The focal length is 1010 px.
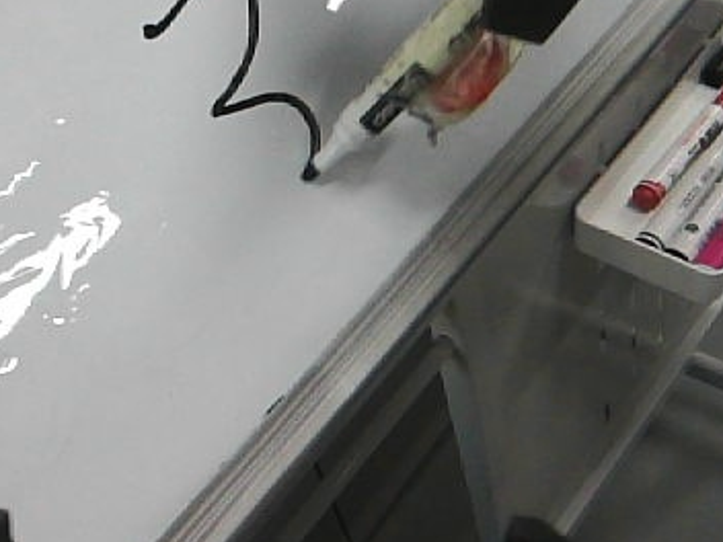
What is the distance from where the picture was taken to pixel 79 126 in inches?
12.31

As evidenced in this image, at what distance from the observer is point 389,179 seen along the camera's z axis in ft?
1.222

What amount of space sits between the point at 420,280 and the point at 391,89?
0.075 m

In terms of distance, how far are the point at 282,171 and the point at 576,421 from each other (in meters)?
0.405

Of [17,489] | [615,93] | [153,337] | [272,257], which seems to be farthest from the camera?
[615,93]

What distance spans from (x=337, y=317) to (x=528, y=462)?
0.323 metres

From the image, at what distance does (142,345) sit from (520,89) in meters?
0.185

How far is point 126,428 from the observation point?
0.313m

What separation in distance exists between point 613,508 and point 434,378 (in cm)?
75.6

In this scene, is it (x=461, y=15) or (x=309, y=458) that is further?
(x=309, y=458)

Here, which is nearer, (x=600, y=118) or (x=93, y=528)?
(x=93, y=528)

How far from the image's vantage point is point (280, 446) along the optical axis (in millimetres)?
335

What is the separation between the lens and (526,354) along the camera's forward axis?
57.4 centimetres

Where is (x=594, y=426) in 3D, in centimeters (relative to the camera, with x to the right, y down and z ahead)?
(16.2, 10.9, 73.1)

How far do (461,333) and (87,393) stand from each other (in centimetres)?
22.5

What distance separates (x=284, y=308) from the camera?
34.6 centimetres

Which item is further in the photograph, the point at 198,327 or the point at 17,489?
the point at 198,327

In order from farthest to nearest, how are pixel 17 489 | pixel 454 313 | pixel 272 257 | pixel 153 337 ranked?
pixel 454 313 → pixel 272 257 → pixel 153 337 → pixel 17 489

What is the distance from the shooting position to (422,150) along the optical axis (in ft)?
1.250

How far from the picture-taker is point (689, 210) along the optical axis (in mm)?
560

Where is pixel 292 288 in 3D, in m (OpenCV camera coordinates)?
(-0.024, 0.006, 0.348)

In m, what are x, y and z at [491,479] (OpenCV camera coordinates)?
(0.075, 0.121, 0.595)

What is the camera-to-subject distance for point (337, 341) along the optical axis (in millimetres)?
354
